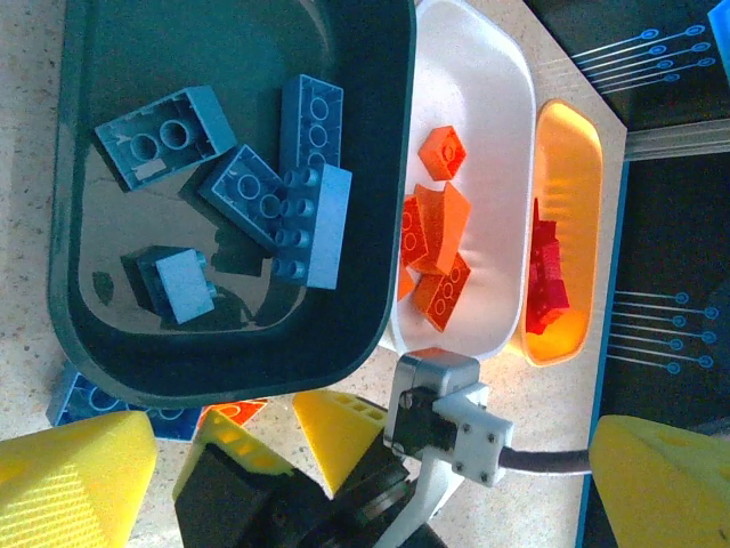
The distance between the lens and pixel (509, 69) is 35 cm.
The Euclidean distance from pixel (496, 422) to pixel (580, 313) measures 39 cm.
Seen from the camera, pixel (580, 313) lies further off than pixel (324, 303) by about 21 cm.
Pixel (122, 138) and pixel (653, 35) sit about 57 cm from each other.
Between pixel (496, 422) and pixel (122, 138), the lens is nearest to pixel (496, 422).
